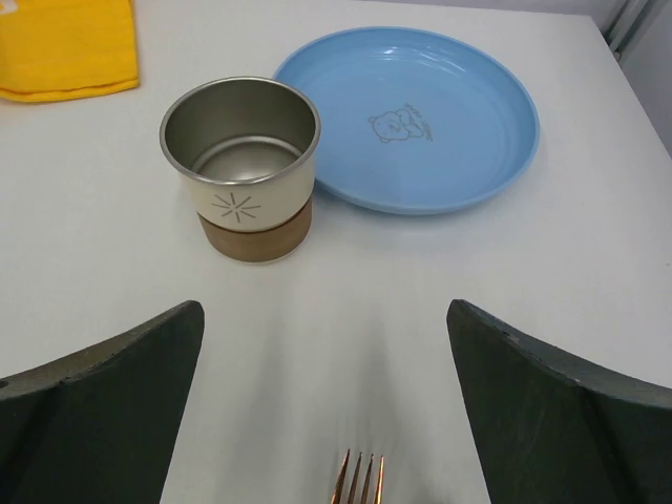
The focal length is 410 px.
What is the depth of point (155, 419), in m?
0.109
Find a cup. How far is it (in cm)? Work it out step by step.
Pixel: (242, 135)
Opposite edges: (214, 81), (297, 244)
Size in the image = √((297 − 214)² + (244 − 81)²) = 183 px
Real size ≈ 9.9 cm
Distance = focal length × real size ÷ size in the image = 410 × 9.9 ÷ 183 = 22.2 cm
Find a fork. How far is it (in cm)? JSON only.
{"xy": [343, 467], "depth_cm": 19.5}
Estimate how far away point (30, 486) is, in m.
0.066
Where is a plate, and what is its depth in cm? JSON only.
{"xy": [431, 126], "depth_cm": 31.7}
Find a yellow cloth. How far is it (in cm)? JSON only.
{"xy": [66, 49], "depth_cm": 35.5}
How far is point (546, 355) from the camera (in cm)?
9.7
